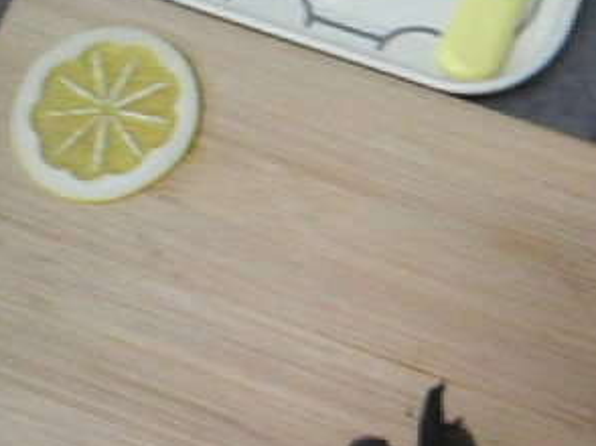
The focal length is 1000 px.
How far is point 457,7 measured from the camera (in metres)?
0.329

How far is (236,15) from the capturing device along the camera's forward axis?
1.070 feet

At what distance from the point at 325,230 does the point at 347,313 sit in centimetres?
2.7

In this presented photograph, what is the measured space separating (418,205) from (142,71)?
3.79 inches

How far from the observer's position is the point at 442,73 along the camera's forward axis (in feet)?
1.047

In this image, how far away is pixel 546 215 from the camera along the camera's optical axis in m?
0.296

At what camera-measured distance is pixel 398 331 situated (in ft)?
0.966

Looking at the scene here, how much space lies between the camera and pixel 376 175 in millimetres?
307

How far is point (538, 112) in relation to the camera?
0.321m

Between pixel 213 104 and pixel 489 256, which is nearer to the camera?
pixel 489 256

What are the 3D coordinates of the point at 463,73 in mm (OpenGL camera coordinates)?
(52, 47, -315)

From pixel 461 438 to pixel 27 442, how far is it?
217mm

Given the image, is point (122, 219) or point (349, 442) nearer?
point (349, 442)

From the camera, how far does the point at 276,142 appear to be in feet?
1.028

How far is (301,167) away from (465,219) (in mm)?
53

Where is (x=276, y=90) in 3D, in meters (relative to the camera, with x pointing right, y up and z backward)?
(-0.007, 0.042, -0.317)

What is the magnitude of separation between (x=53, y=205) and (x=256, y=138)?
0.065 meters

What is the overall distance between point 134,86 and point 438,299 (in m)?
0.116

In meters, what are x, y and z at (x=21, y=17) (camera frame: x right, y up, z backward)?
(-0.088, 0.066, -0.332)

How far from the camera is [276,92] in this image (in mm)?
317
